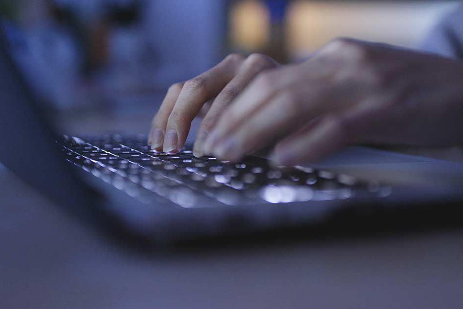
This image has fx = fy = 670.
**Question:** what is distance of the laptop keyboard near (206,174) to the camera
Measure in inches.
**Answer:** 12.3 inches

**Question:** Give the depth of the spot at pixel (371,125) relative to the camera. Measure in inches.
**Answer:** 12.9 inches

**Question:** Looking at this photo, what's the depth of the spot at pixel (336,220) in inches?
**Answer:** 10.7 inches

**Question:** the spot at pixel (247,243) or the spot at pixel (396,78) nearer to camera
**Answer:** the spot at pixel (247,243)

